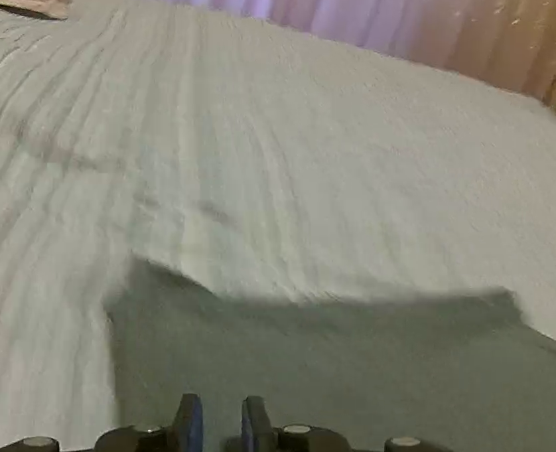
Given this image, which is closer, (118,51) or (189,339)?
(189,339)

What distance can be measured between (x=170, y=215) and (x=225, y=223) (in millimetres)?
38

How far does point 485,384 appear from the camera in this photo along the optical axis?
23.6 cm

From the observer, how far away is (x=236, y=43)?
0.842 m

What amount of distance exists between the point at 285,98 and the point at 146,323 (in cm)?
47.7

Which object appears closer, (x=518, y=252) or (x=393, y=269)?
(x=393, y=269)

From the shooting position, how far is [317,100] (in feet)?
2.231

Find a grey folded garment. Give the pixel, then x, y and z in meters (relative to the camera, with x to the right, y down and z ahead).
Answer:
(335,353), at (0.027, 0.057, 0.221)

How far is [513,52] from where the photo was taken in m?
1.730

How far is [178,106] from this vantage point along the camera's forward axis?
504 millimetres

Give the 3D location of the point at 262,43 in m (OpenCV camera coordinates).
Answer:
(-0.024, -0.348, 0.904)

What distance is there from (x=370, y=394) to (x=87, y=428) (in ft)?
0.388

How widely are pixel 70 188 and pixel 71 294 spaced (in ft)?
0.361

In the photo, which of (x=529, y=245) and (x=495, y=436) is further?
(x=529, y=245)

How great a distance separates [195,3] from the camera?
1504mm

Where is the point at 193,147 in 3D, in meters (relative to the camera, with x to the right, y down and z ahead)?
(-0.072, -0.069, 0.427)

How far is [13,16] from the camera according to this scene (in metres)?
0.612

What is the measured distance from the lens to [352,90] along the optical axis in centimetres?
79.4
